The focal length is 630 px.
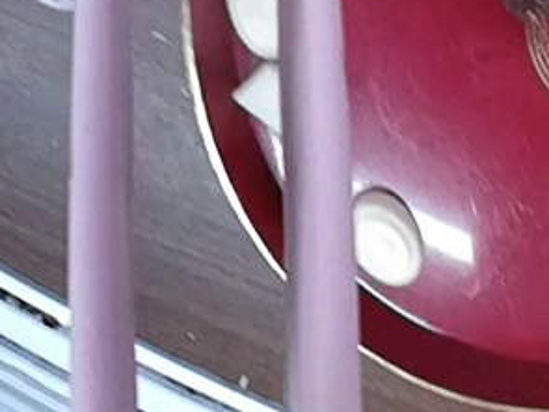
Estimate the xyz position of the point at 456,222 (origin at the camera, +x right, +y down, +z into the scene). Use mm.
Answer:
(70, 7, 235)

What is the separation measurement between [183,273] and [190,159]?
5.2 cm

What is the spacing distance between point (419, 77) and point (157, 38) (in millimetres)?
98

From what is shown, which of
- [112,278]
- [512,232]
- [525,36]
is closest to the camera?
[112,278]

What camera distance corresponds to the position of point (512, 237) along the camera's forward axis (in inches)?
9.22

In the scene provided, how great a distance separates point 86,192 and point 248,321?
219 mm

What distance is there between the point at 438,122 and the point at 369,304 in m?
0.077

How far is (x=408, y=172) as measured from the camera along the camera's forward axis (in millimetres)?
231

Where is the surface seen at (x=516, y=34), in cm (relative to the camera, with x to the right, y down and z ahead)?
(8.6, -5.8, 20.5)

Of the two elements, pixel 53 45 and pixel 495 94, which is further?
pixel 53 45

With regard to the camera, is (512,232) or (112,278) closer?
(112,278)

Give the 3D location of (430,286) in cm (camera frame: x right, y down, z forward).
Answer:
(6.3, 3.2, 24.7)

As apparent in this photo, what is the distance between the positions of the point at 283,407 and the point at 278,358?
3.0cm

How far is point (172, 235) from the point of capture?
26.3cm

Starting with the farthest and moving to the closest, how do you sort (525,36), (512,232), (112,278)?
(512,232)
(525,36)
(112,278)

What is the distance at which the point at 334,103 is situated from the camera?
0.066 m

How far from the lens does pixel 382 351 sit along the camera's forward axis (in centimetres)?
24.0

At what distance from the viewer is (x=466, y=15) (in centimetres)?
20.5

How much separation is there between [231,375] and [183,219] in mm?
81

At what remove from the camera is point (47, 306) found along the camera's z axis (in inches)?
11.45

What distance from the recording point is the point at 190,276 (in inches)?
10.61

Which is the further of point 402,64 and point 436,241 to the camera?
point 436,241

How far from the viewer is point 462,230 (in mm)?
236
